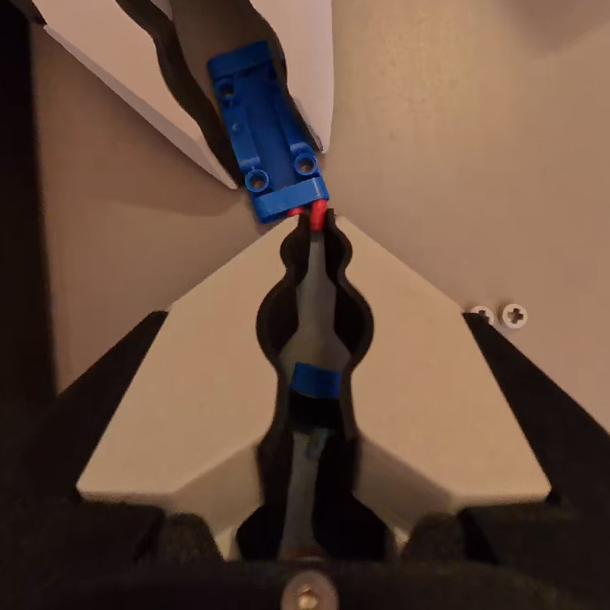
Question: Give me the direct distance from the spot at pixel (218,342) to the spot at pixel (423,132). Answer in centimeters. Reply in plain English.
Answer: The segment joining the spot at pixel (218,342) and the spot at pixel (423,132) has a length of 10.5 centimeters.

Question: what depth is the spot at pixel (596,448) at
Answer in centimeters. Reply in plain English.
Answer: From the lens, the spot at pixel (596,448) is about 7.1 centimeters away.

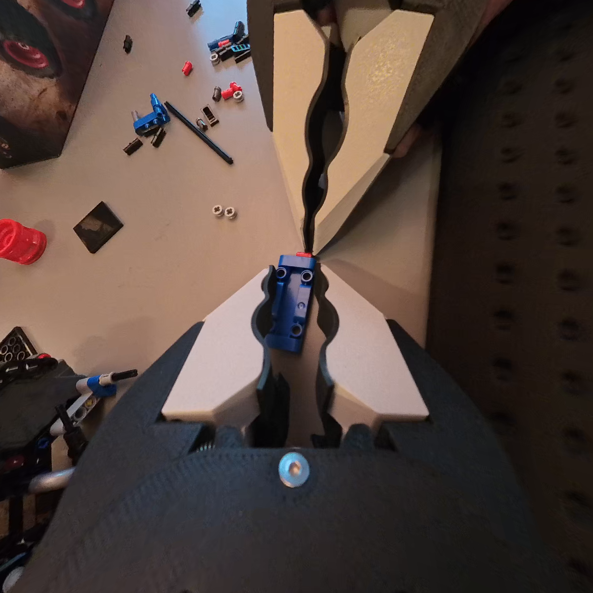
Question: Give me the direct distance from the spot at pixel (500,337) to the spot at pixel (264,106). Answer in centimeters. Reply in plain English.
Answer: The segment joining the spot at pixel (500,337) and the spot at pixel (264,106) has a length of 14.9 centimeters.

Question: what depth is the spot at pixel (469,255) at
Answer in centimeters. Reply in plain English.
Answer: From the lens, the spot at pixel (469,255) is about 12.2 centimeters away.

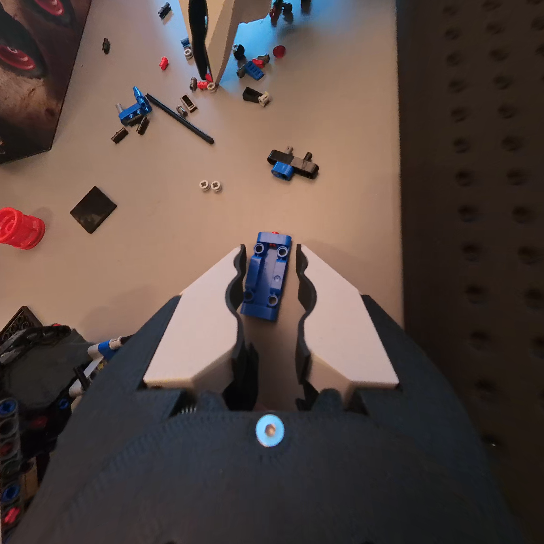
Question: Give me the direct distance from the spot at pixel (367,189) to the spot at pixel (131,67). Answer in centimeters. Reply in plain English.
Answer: The segment joining the spot at pixel (367,189) and the spot at pixel (131,67) has a length of 27.0 centimeters.

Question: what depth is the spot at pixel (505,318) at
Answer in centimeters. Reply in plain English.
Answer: From the lens, the spot at pixel (505,318) is about 10.6 centimeters away.

